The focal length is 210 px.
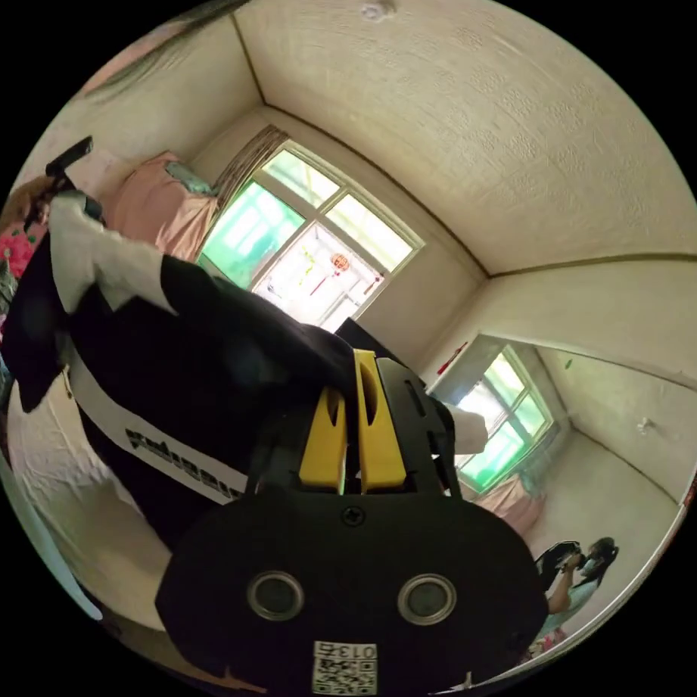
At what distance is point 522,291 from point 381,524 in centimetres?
172.6

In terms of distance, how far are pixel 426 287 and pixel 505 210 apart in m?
0.882

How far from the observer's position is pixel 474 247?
5.122ft

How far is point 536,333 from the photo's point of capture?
2.882 ft

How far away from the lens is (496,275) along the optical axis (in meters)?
1.596

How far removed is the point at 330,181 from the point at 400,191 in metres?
0.642

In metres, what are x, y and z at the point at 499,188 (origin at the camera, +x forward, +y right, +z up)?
(0.866, 0.909, 0.971)

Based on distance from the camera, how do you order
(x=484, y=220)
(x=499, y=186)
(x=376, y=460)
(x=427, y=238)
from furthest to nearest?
1. (x=427, y=238)
2. (x=484, y=220)
3. (x=499, y=186)
4. (x=376, y=460)

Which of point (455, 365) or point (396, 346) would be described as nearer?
point (455, 365)

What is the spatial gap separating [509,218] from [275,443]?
1.690 metres

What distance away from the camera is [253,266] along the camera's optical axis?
1.678 meters

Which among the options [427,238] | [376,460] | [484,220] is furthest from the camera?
[427,238]

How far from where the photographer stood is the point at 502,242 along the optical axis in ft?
4.071

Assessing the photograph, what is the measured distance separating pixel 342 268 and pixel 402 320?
0.680m

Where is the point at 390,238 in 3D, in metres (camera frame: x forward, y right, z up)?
(1.716, 0.372, 0.977)

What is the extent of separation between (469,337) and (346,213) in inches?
56.96

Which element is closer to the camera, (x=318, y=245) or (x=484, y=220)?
(x=484, y=220)

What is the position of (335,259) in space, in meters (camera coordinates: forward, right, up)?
(1.750, -0.113, 0.773)

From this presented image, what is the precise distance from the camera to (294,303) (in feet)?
5.900

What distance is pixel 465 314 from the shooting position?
1.638m

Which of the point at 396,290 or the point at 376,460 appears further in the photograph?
the point at 396,290

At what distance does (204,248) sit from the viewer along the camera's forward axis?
1569 millimetres

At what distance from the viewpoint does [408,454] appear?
64mm
